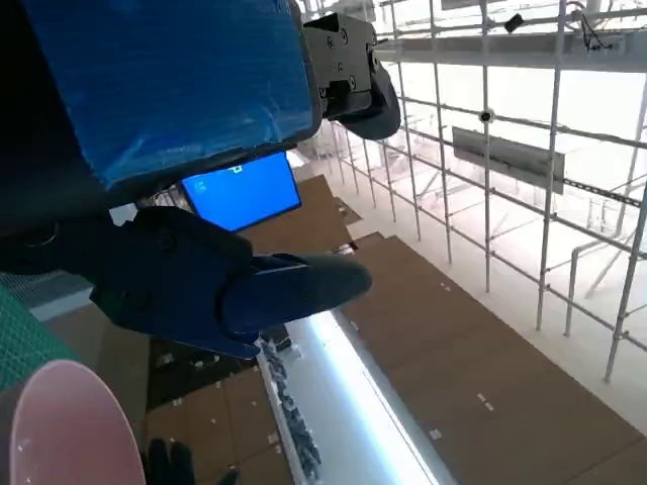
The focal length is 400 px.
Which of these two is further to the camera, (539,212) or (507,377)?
(539,212)

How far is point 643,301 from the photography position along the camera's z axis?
2.798 metres

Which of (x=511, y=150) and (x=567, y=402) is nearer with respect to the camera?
(x=567, y=402)

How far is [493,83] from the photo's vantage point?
3.613m

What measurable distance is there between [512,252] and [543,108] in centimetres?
128.9

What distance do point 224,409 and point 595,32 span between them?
11.561 ft

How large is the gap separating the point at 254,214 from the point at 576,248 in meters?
2.937

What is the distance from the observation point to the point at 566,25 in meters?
2.696

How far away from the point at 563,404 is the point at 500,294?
1406 millimetres

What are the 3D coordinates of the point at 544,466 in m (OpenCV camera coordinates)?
(1.156, 1.152, 2.041)

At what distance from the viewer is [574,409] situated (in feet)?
7.405

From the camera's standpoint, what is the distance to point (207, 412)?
2743 millimetres

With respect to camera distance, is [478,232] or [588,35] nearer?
[588,35]

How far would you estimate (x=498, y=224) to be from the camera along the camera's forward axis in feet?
12.907

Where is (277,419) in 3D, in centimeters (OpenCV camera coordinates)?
(-29.4, 115.1, 260.0)

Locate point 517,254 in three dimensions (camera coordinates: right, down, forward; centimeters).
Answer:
(181.8, 8.4, 368.2)

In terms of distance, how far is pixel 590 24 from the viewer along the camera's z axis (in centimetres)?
256.4

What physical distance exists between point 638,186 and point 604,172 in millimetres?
254

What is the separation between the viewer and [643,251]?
9.261ft

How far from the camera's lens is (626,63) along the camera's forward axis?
244.3 centimetres

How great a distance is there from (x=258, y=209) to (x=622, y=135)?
2.803 meters
